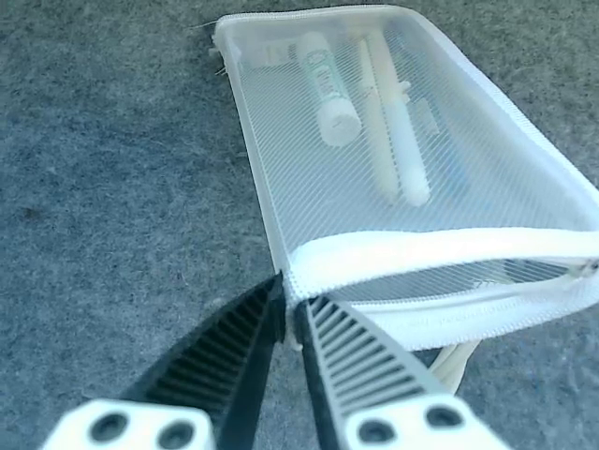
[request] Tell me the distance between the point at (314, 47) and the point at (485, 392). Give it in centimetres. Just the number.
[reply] 22.5
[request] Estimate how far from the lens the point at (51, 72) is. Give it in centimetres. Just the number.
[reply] 27.6
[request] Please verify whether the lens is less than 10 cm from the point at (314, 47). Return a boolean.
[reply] False
